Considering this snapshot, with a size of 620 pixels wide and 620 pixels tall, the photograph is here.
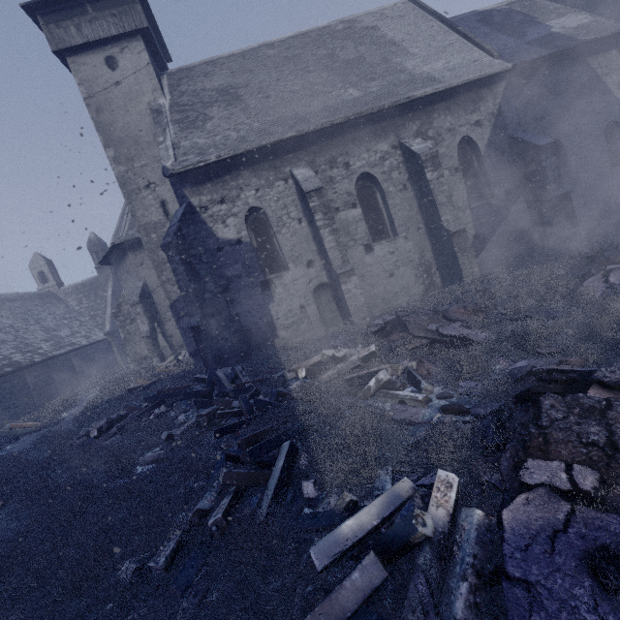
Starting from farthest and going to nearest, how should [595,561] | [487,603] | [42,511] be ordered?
[42,511]
[487,603]
[595,561]

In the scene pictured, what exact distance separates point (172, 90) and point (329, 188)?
851 centimetres

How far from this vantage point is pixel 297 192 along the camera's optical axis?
37.3ft

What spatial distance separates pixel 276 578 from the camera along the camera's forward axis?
2.68 metres

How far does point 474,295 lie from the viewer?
28.0ft

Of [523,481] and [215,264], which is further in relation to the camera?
[215,264]

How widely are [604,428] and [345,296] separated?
8.20 m

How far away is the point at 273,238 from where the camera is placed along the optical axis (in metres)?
11.8

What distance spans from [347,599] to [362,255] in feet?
35.3

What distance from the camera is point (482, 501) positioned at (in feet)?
8.47

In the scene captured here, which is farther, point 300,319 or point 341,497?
point 300,319

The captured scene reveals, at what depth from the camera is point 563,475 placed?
7.63 feet

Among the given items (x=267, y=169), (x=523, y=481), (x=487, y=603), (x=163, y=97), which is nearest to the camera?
(x=487, y=603)

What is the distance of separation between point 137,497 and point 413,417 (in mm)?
4431

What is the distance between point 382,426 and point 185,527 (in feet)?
8.61

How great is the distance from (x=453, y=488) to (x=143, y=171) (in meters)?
15.0

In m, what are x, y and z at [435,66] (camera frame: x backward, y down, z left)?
(-12.28, -9.65, -4.97)

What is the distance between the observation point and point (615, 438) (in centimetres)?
236

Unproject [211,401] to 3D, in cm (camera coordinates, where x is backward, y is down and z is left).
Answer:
(-807, 238, 256)

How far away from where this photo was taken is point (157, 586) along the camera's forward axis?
320cm

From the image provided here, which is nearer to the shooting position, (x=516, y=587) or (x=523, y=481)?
(x=516, y=587)

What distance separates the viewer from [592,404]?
267 cm

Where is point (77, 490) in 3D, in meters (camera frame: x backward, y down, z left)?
(-5.42, 3.16, 4.06)
